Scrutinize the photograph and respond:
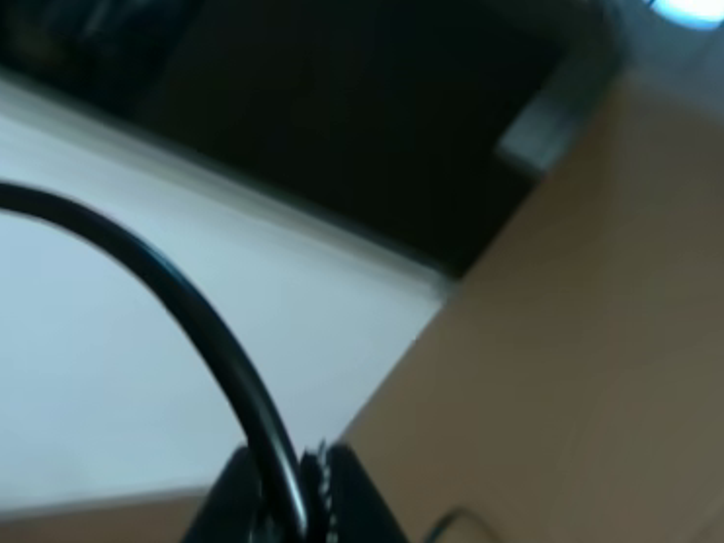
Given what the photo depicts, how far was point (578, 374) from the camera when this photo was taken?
0.870 metres

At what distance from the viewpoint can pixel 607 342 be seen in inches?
33.79

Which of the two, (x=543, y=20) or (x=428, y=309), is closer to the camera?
(x=543, y=20)

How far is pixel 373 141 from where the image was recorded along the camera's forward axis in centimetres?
73.3

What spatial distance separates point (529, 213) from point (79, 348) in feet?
2.138

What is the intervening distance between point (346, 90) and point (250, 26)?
14.8cm

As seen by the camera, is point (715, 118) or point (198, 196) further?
point (715, 118)

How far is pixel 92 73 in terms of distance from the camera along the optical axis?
1.502 ft

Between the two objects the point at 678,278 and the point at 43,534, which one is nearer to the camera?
the point at 43,534

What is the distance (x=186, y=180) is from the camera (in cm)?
51.6

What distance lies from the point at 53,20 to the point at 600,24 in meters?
0.734

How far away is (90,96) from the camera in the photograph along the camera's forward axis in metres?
0.466

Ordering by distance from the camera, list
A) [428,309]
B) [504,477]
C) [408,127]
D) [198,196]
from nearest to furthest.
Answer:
[198,196], [408,127], [504,477], [428,309]

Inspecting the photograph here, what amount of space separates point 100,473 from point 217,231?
311 millimetres

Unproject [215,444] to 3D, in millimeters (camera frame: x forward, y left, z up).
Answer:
(782, 184, -215)

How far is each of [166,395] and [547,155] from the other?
2.162 feet

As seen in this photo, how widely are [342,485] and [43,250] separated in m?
0.432

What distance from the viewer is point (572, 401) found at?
866mm

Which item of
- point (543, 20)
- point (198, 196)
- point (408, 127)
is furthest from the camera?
point (543, 20)

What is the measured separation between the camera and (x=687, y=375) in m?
0.808

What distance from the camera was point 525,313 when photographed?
36.11 inches

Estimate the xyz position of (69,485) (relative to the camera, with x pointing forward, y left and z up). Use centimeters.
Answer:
(63.2, 30.3, -22.2)

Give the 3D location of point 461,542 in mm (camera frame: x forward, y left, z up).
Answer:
(908, -135, -375)
